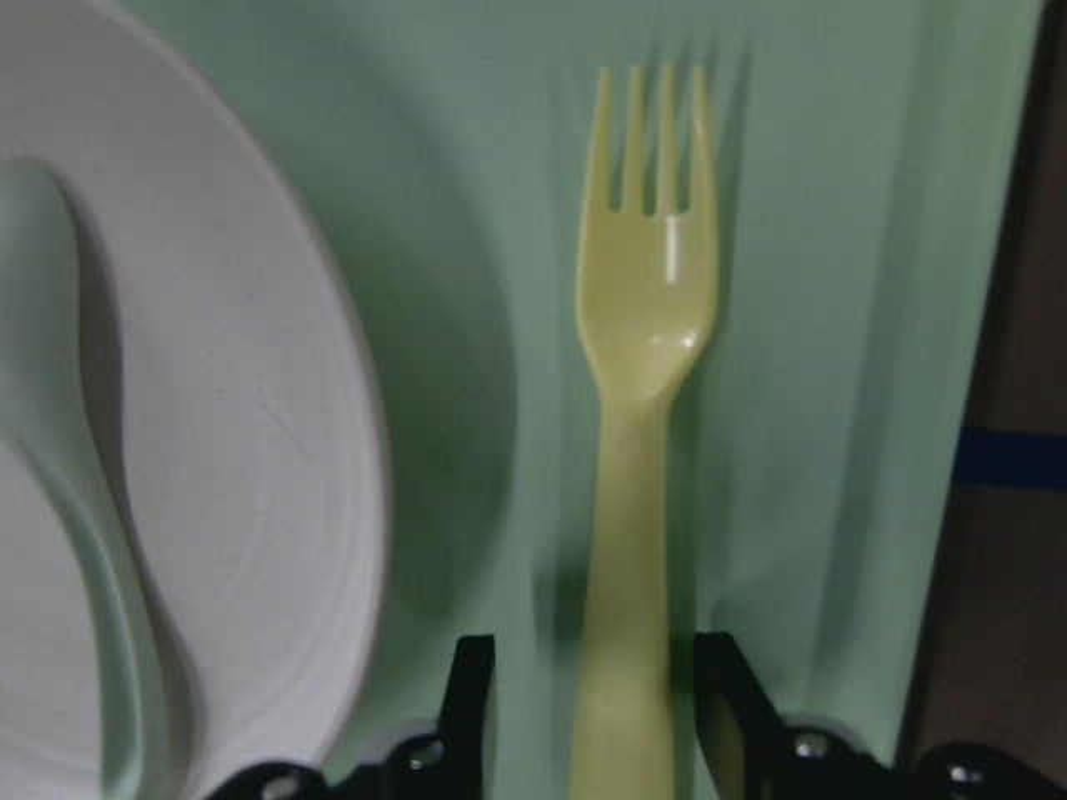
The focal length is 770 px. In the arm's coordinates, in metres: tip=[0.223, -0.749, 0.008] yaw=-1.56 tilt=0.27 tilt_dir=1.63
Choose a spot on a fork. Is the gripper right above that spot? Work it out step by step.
Fork: at (646, 262)
Where the gripper would land: (594, 681)
Error right in the picture: about 0.013 m
Error up in the picture: about 0.085 m
Picture right, in the arm's axes = (cos(yaw), sin(yaw)) = (cos(-1.56), sin(-1.56)) = (0.011, -1.000)
Picture up, in the arm's axes = (-sin(yaw), cos(yaw)) = (1.000, 0.011)
Move = error right * picture right + error up * picture up = 0.013 * (0.011, -1.000) + 0.085 * (1.000, 0.011) = (0.085, -0.012) m
Target = tip + move = (0.223, -0.749) + (0.085, -0.012) = (0.308, -0.761) m
Distance to move = sqrt(0.085^2 + (-0.012)^2) = 0.086 m
Lined up (within 0.02 m)? 0.086 >= 0.02, so no
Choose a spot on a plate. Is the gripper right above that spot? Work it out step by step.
Plate: at (230, 390)
Where the gripper would land: (594, 681)
Error right in the picture: about -0.077 m
Error up in the picture: about 0.061 m
Picture right, in the arm's axes = (cos(yaw), sin(yaw)) = (cos(-1.56), sin(-1.56)) = (0.011, -1.000)
Picture up, in the arm's axes = (-sin(yaw), cos(yaw)) = (1.000, 0.011)
Move = error right * picture right + error up * picture up = -0.077 * (0.011, -1.000) + 0.061 * (1.000, 0.011) = (0.060, 0.078) m
Target = tip + move = (0.223, -0.749) + (0.060, 0.078) = (0.283, -0.671) m
Distance to move = sqrt(0.060^2 + 0.078^2) = 0.098 m
Lined up (within 0.02 m)? 0.098 >= 0.02, so no
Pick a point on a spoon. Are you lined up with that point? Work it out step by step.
Spoon: at (42, 400)
Where the gripper would land: (594, 681)
Error right in the picture: about -0.118 m
Error up in the picture: about 0.060 m
Picture right, in the arm's axes = (cos(yaw), sin(yaw)) = (cos(-1.56), sin(-1.56)) = (0.011, -1.000)
Picture up, in the arm's axes = (-sin(yaw), cos(yaw)) = (1.000, 0.011)
Move = error right * picture right + error up * picture up = -0.118 * (0.011, -1.000) + 0.060 * (1.000, 0.011) = (0.059, 0.119) m
Target = tip + move = (0.223, -0.749) + (0.059, 0.119) = (0.282, -0.630) m
Distance to move = sqrt(0.059^2 + 0.119^2) = 0.133 m
Lined up (within 0.02 m)? 0.133 >= 0.02, so no
